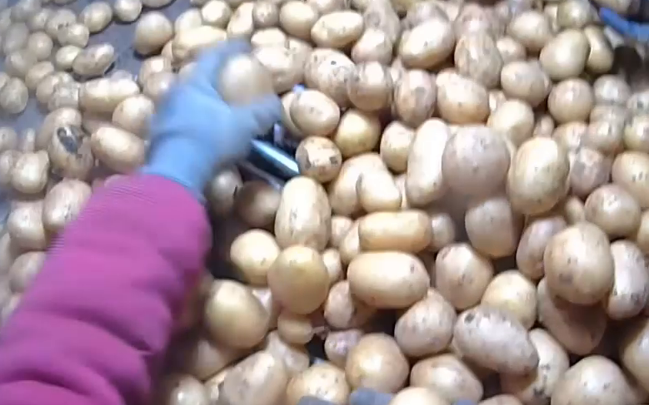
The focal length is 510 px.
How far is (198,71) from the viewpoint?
410mm

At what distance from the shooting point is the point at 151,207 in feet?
1.039

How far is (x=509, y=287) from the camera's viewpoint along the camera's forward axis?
0.384 m

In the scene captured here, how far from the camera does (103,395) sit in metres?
0.248

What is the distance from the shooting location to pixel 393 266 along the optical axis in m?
0.377

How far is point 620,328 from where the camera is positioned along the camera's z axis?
35.7cm

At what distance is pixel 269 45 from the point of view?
52.6 cm

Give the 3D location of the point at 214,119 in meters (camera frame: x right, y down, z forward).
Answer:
(-0.084, -0.066, 0.389)

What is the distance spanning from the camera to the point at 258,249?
1.423 ft

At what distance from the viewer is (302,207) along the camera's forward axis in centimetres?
43.7
